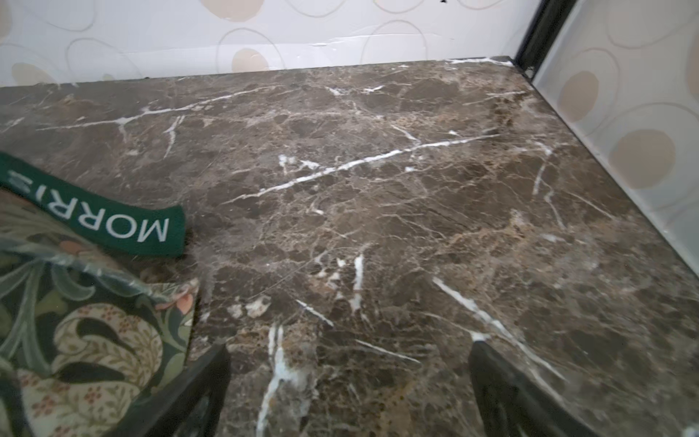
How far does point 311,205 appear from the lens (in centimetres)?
21.3

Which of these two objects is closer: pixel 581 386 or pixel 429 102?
pixel 581 386

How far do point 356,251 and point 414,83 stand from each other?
23.8cm

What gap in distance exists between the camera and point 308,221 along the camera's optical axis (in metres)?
0.204

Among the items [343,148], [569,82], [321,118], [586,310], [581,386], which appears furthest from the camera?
[569,82]

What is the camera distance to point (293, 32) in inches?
13.94

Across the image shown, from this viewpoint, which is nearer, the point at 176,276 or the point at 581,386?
the point at 581,386

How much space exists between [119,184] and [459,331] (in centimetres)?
31.7

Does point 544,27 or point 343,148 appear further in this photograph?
point 544,27

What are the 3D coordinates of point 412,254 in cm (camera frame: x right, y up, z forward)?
(4.9, -2.6, 18.5)

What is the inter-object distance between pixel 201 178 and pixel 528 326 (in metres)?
0.286

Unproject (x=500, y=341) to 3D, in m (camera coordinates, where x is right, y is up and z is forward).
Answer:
(0.094, -0.072, 0.151)

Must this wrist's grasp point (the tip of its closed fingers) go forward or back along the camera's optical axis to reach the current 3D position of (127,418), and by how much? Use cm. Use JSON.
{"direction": "back", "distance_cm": 3.3}

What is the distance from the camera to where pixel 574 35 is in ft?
1.057

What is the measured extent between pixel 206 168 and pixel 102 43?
30.5 cm

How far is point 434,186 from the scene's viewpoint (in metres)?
0.220

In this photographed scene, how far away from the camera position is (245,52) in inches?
14.54

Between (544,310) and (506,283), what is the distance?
25 mm

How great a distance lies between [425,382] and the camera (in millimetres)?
140

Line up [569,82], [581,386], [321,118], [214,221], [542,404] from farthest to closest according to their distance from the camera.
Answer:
1. [569,82]
2. [321,118]
3. [214,221]
4. [581,386]
5. [542,404]

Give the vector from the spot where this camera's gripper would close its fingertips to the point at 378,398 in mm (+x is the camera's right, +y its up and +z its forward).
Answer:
(16, -44, 42)

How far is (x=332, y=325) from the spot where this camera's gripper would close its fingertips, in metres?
0.066

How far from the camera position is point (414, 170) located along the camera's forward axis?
23.2 cm

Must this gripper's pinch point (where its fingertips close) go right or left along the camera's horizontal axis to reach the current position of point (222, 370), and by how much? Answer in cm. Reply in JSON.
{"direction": "left", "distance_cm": 4.8}

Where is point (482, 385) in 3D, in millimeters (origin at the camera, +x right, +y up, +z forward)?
(48, -56, 86)

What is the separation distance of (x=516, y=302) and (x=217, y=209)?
0.789 feet

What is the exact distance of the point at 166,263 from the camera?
18.9 centimetres
